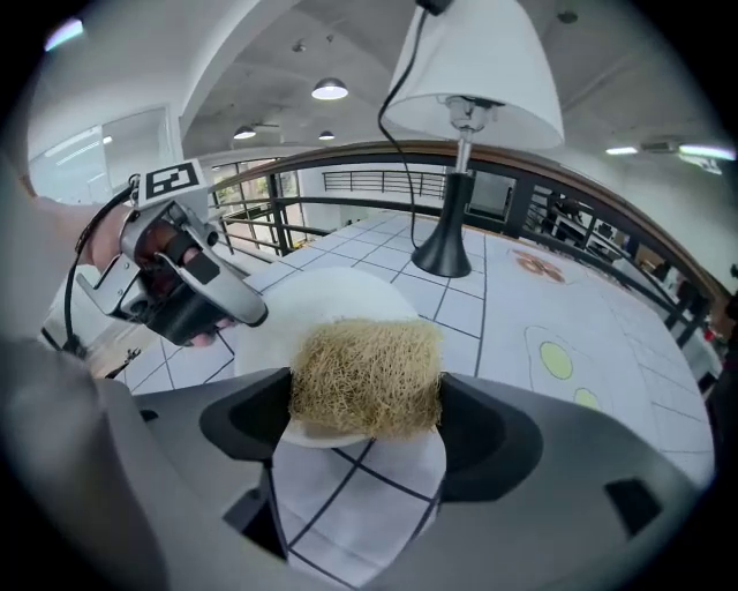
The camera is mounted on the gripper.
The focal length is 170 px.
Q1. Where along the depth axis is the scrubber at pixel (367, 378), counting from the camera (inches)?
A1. 2.8

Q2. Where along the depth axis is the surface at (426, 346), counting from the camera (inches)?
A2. 3.1

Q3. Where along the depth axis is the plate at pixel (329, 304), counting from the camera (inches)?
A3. 6.2

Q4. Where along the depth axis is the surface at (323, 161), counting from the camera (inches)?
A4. 26.5

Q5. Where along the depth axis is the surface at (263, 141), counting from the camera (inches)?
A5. 143.6

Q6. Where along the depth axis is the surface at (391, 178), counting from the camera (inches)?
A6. 209.7

